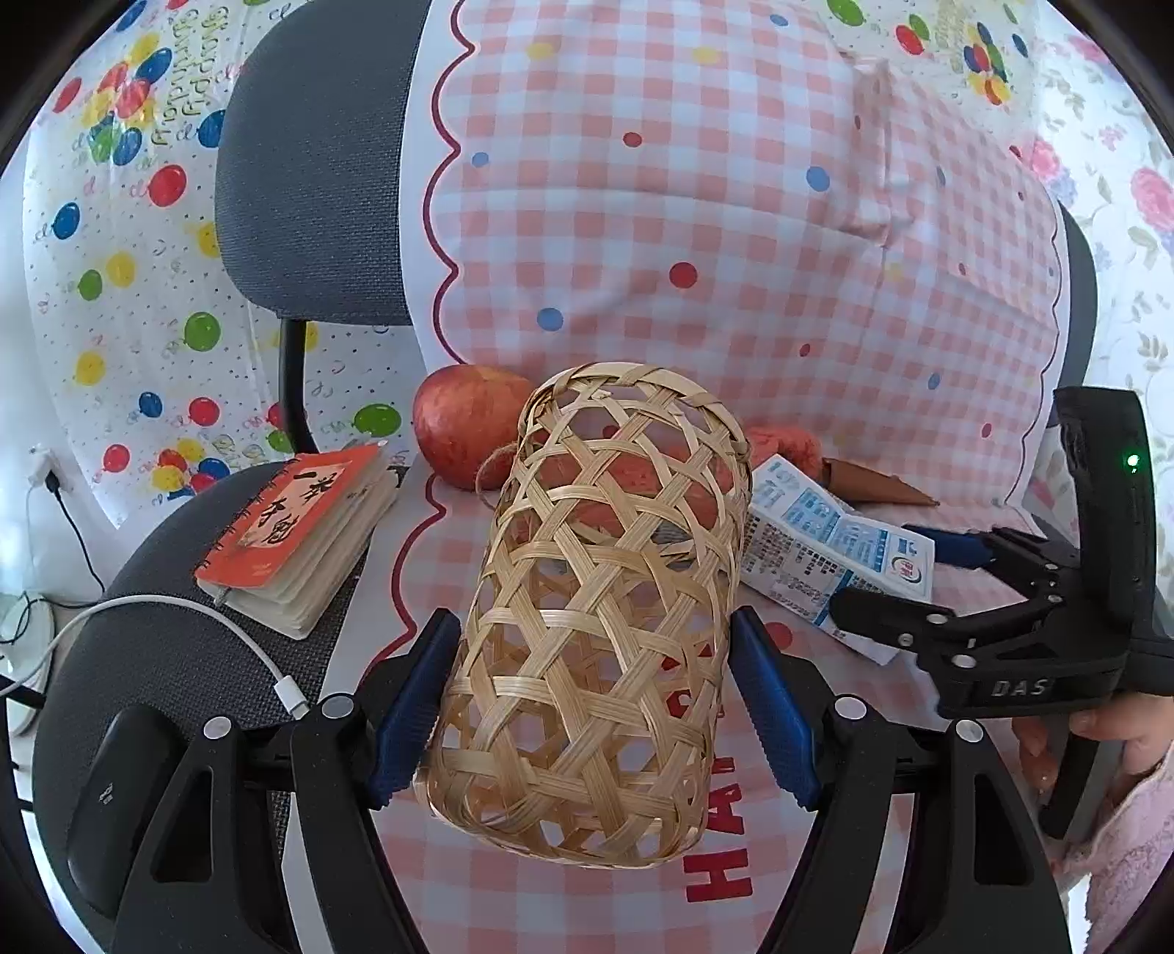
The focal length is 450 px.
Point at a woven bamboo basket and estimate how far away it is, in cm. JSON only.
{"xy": [594, 609], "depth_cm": 8.6}
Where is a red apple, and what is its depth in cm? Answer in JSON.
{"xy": [469, 425], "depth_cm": 22.4}
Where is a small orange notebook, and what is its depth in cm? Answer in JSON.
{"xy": [293, 536], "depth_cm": 16.9}
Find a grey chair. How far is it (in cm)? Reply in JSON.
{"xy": [308, 183], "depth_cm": 17.4}
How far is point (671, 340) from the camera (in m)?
0.244
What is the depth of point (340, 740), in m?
0.061
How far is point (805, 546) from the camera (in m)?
0.177
